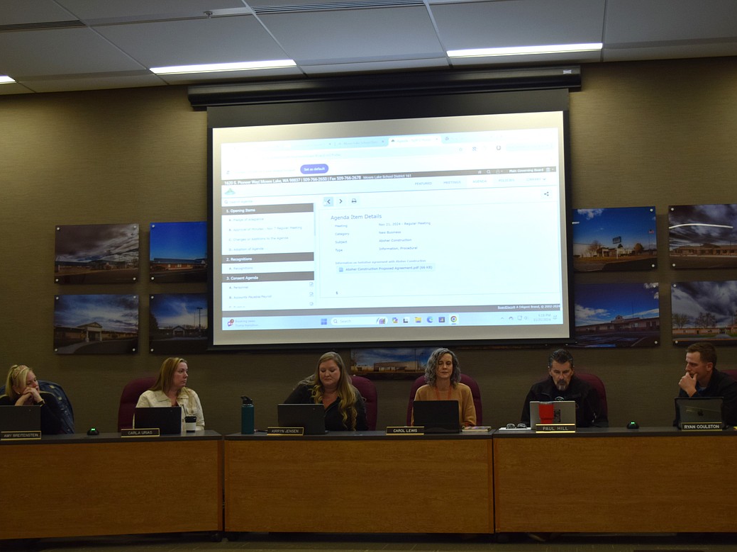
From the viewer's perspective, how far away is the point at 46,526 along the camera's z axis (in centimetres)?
451

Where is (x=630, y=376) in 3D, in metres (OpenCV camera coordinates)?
(1.82, 0.70, 5.64)

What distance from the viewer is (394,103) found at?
5.97 metres

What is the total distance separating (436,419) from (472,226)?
1.78 m

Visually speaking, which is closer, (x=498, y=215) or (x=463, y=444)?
(x=463, y=444)

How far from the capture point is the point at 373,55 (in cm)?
566

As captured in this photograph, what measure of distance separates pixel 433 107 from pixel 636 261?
1.81m

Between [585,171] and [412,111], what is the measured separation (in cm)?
132

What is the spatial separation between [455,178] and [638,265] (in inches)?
55.7

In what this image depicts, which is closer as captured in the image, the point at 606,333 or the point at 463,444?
the point at 463,444

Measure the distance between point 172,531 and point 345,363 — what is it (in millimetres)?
1872

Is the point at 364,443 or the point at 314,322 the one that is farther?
the point at 314,322

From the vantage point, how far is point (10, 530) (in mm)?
4508

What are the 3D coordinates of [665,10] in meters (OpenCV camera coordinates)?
(1.78, -1.59, 4.87)

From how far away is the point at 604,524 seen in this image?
13.9 feet

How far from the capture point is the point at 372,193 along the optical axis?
5.91 meters

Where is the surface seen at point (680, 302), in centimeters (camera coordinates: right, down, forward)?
(215, 19, 559)

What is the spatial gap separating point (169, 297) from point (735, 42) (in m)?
4.34

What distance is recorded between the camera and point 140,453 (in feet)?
14.9

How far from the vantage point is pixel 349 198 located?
233 inches

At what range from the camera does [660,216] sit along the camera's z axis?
570cm
